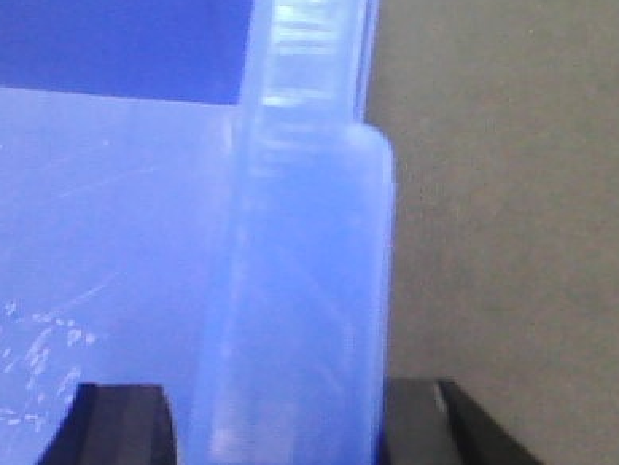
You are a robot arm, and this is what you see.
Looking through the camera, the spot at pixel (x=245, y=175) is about 10 cm away.
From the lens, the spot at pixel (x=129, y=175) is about 29 cm away.
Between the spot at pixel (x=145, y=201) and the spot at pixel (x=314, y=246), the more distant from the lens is the spot at pixel (x=145, y=201).
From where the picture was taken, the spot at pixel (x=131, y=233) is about 29 cm away.
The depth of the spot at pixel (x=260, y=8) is 12 cm.
